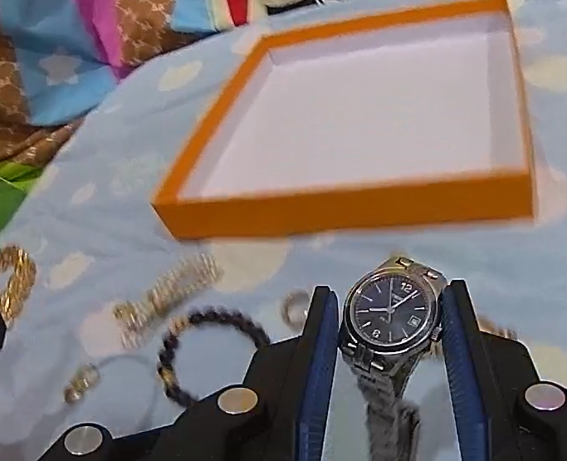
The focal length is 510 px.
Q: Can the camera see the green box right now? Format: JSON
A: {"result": false}
Q: Give the pixel coordinates of the watch. Format: JSON
A: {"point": [389, 313]}
